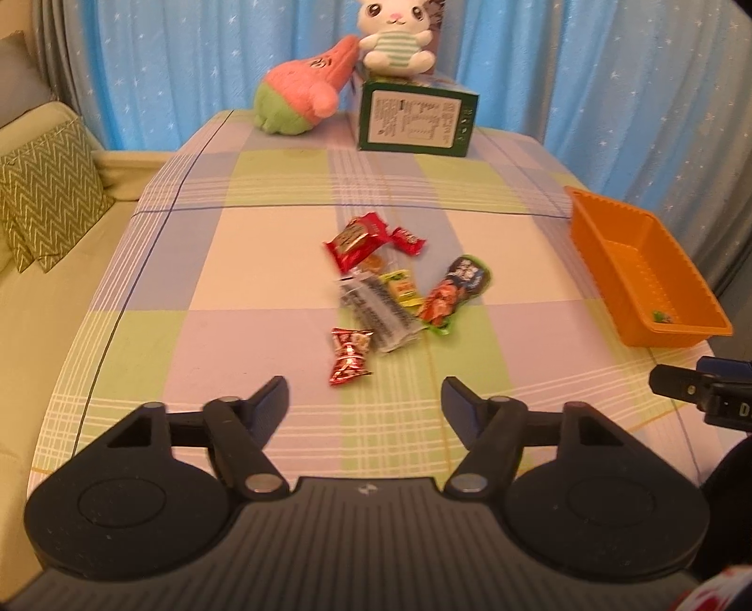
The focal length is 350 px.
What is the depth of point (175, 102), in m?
0.914
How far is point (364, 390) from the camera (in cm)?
27.1
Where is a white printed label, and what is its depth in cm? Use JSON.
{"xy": [419, 120], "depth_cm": 53.5}
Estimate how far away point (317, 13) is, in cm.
68.7
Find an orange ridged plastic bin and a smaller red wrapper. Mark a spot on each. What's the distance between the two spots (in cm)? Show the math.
Orange ridged plastic bin: pixel (640, 270), depth ≈ 43.3 cm
Smaller red wrapper: pixel (351, 342), depth ≈ 28.1 cm
Gap in the image plane ≈ 45.5 cm
Depth gap = 43.3 - 28.1 = 15.2 cm
Total distance = √(gap in the image plane² + depth gap²) = √(45.5² + 15.2²) = 48.0 cm
